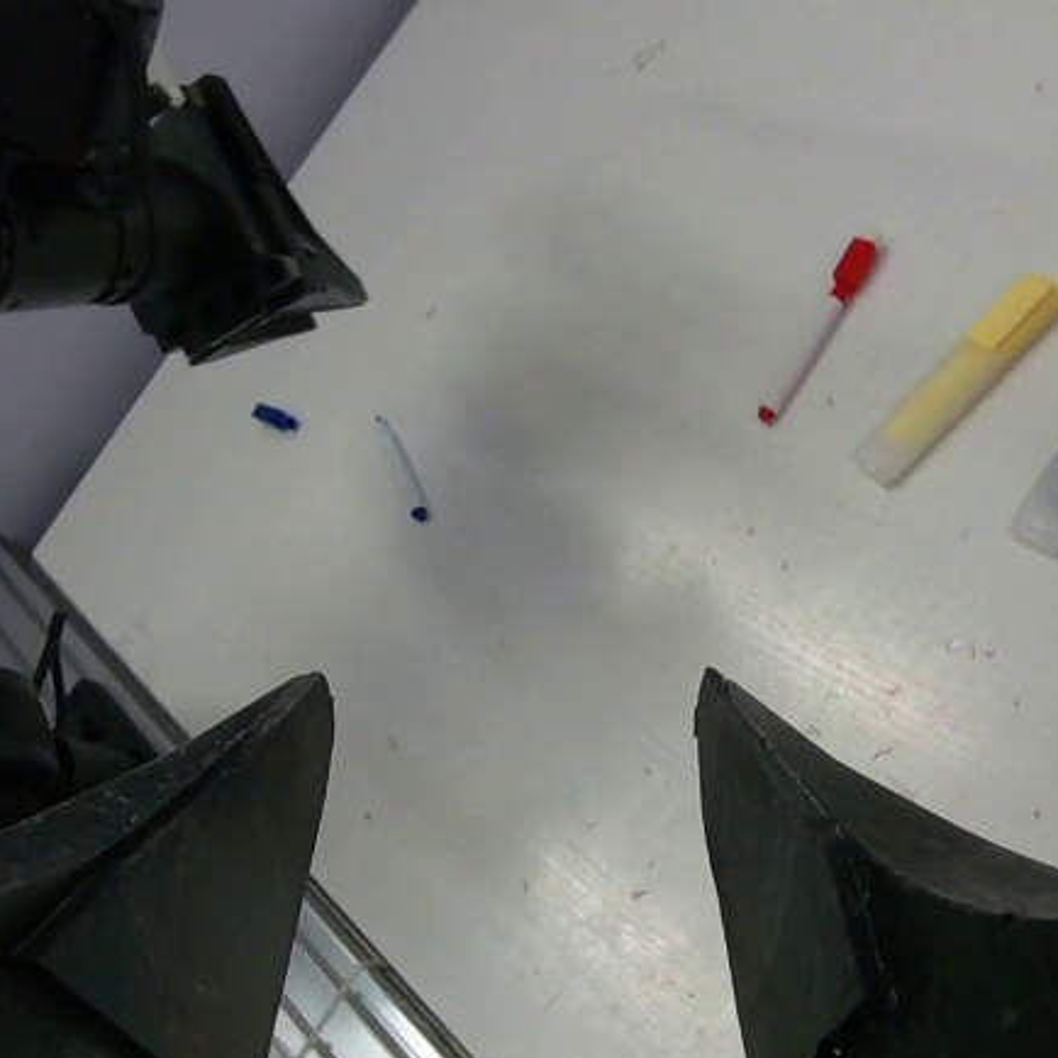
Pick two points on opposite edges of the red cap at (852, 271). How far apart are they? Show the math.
Physical size ≈ 3.4 cm
Edge pixels: (838, 300), (869, 239)
Size in pixels = √((869 - 838)² + (300 - 239)²) = 68 px
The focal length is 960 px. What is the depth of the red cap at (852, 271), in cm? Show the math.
Distance = focal length · physical size / size in pixels = 960 · 3.4 / 68 = 48.0 cm
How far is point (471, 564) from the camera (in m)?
0.55
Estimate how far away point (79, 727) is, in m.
0.62
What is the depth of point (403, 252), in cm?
66.2
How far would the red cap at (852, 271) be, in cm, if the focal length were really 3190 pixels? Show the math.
Distance = focal length · physical size / size in pixels = 3190 · 3.4 / 68 = 159.5 cm
